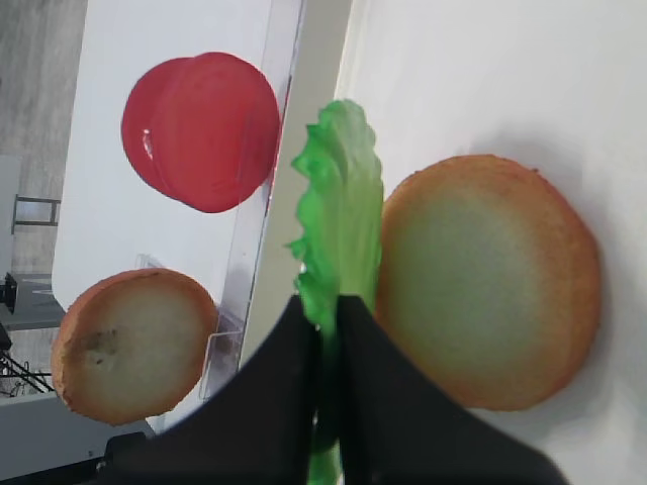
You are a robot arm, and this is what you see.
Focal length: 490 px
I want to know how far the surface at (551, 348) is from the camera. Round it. 0.15 meters
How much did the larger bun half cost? I can't tell the bun's price from the photo.
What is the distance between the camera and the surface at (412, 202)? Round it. 0.19 meters
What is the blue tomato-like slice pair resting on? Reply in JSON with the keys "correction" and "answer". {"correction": "The slices are red, not blue.", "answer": "a white surface"}
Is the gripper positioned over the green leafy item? Yes, the dark gripper is over the lower part of the green leafy item.
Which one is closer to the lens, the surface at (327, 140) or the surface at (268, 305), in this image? the surface at (327, 140)
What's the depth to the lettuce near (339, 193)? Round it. 0.12 meters
